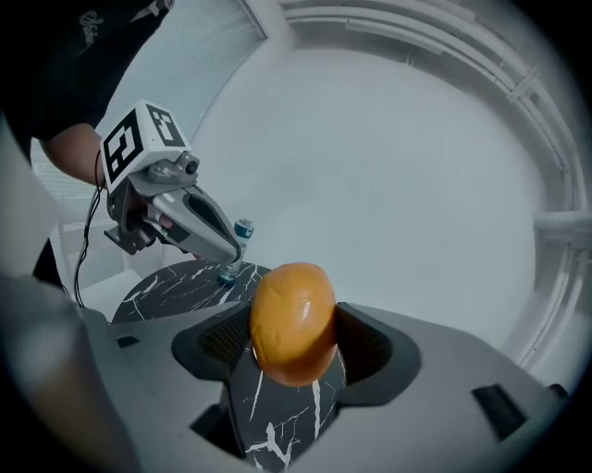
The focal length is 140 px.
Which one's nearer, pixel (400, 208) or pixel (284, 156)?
Between pixel (400, 208) and pixel (284, 156), the one more in the foreground is pixel (400, 208).
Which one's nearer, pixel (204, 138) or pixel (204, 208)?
Between pixel (204, 138) and pixel (204, 208), the one more in the foreground is pixel (204, 208).
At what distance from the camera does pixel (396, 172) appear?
Pixel (396, 172) has a depth from the camera of 64.1 cm.
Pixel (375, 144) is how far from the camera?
Along the camera's viewing axis, pixel (375, 144) is 66.1 cm out.
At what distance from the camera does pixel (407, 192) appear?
The camera's distance to pixel (407, 192) comes out to 63.1 cm.
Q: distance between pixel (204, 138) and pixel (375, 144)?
Measured in 3D, the distance from pixel (204, 138) to pixel (375, 144) is 111.0 cm.
